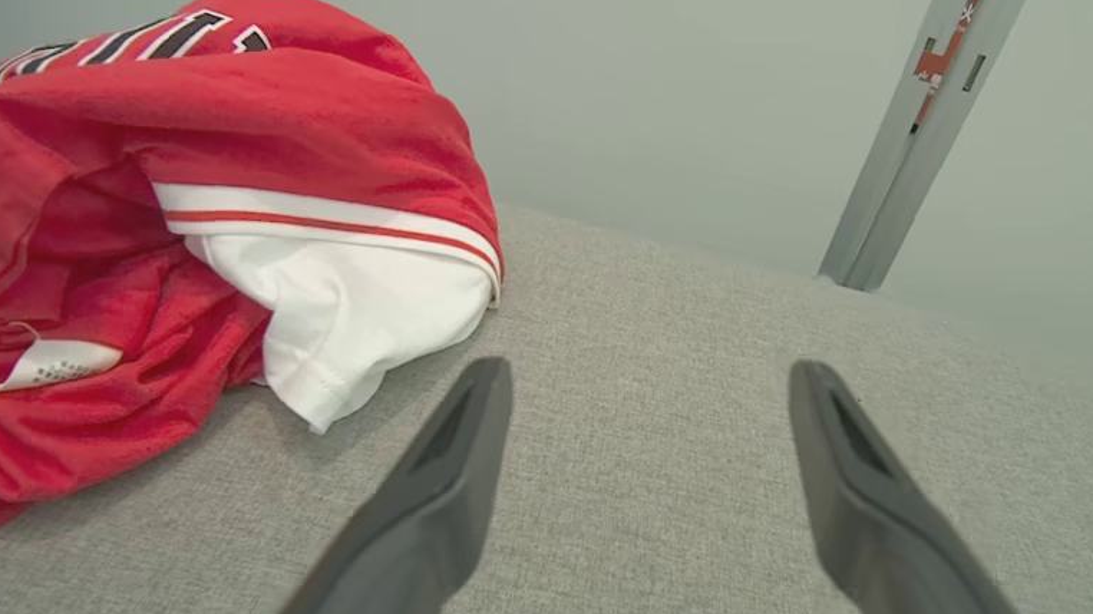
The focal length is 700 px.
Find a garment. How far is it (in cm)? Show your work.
Location: (191, 221)
Opposite edges: (40, 48), (168, 448)
Apparent size = sqrt((168 - 40)**2 + (448 - 48)**2) = 420 px
Physical size ~ 14.5 cm
Depth = focal length * physical size / apparent size = 700 * 14.5 / 420 = 24.2 cm
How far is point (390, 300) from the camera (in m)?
0.271
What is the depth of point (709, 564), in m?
0.246
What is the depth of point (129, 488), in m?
0.223
